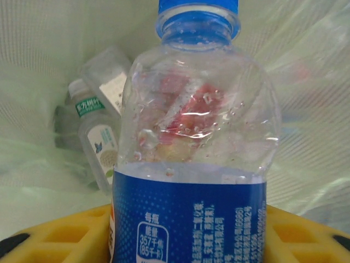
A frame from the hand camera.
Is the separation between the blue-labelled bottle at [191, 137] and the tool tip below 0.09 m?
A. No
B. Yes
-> B.
